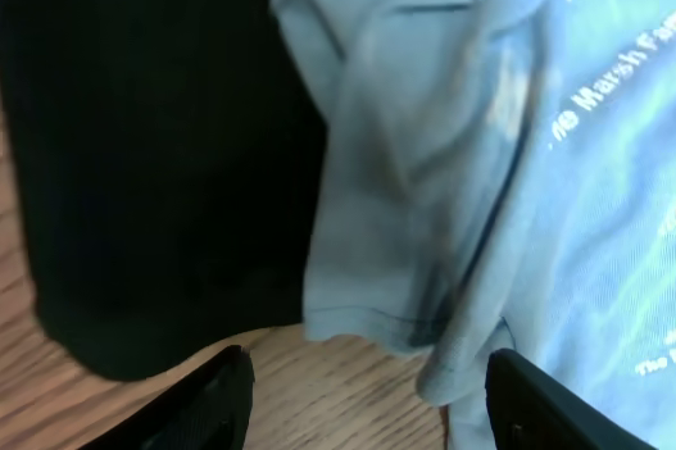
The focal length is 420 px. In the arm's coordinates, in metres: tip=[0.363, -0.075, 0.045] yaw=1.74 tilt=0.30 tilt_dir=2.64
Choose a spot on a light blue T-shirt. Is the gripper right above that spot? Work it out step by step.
Light blue T-shirt: at (549, 219)
Spot straight below the gripper: (346, 307)
Offset right in the picture ≈ 0.058 m
Offset up in the picture ≈ 0.029 m
Picture right, in the arm's axes = (cos(yaw), sin(yaw)) = (cos(1.74), sin(1.74)) = (-0.168, 0.986)
Picture up, in the arm's axes = (-sin(yaw), cos(yaw)) = (-0.986, -0.168)
Move = offset right × picture right + offset up × picture up = 0.058 × (-0.168, 0.986) + 0.029 × (-0.986, -0.168) = (-0.038, 0.052) m
Goal = tip + move = (0.363, -0.075) + (-0.038, 0.052) = (0.325, -0.023) m
Length of the move = √((-0.038)² + 0.052²) = 0.064 m
Lined up (within 0.02 m)? 0.064 ≥ 0.02, so no
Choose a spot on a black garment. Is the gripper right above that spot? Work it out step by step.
Black garment: at (164, 125)
Spot straight below the gripper: (346, 307)
Offset right in the picture ≈ -0.052 m
Offset up in the picture ≈ 0.056 m
Picture right, in the arm's axes = (cos(yaw), sin(yaw)) = (cos(1.74), sin(1.74)) = (-0.168, 0.986)
Picture up, in the arm's axes = (-sin(yaw), cos(yaw)) = (-0.986, -0.168)
Move = offset right × picture right + offset up × picture up = -0.052 × (-0.168, 0.986) + 0.056 × (-0.986, -0.168) = (-0.046, -0.061) m
Goal = tip + move = (0.363, -0.075) + (-0.046, -0.061) = (0.317, -0.136) m
Length of the move = √((-0.046)² + (-0.061)²) = 0.076 m
Lined up (within 0.02 m)? 0.076 ≥ 0.02, so no
